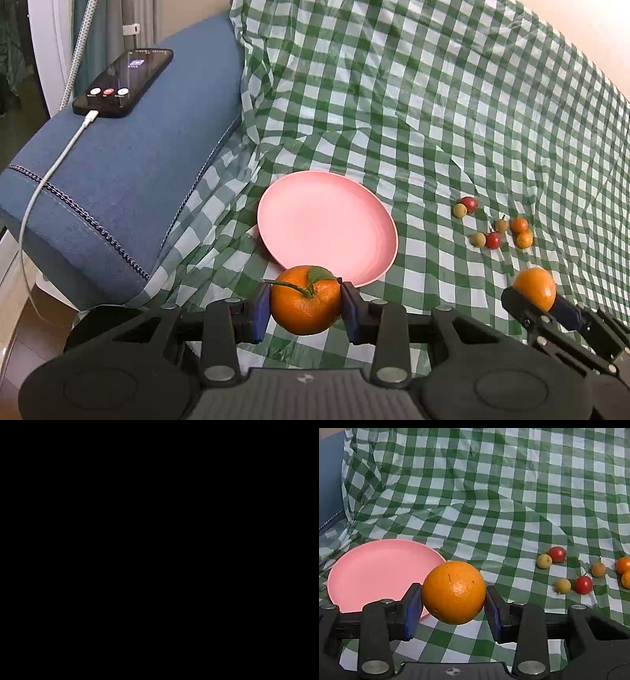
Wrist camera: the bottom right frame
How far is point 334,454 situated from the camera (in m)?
0.508

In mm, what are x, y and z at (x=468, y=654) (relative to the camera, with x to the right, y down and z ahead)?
(-6, 132, 331)

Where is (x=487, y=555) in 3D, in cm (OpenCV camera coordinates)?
(2.6, 0.4, 50.3)

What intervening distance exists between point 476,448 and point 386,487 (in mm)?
256

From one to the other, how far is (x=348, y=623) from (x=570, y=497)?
622 millimetres

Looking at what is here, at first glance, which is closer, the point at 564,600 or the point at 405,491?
the point at 564,600

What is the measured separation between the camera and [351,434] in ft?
1.909

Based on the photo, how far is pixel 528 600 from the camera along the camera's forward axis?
0.414 metres

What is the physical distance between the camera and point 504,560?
496 millimetres

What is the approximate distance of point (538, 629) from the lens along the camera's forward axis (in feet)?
0.269

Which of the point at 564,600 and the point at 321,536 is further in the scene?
the point at 321,536

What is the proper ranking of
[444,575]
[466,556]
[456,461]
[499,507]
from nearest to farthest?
[444,575] → [466,556] → [499,507] → [456,461]

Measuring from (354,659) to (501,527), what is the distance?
15.60 inches

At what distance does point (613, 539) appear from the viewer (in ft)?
1.764

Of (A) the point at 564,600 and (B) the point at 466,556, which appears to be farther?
(B) the point at 466,556

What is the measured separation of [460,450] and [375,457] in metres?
0.224

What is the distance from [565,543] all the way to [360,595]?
0.400 m

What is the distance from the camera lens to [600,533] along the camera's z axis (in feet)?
1.814

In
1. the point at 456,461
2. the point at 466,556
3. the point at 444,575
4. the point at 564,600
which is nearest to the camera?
the point at 444,575

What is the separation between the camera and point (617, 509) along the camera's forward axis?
582 mm

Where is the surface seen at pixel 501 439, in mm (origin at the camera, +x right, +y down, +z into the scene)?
(73, -295, 638)

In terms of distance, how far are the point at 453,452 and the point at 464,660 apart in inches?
20.76

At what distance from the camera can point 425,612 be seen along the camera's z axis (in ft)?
1.179
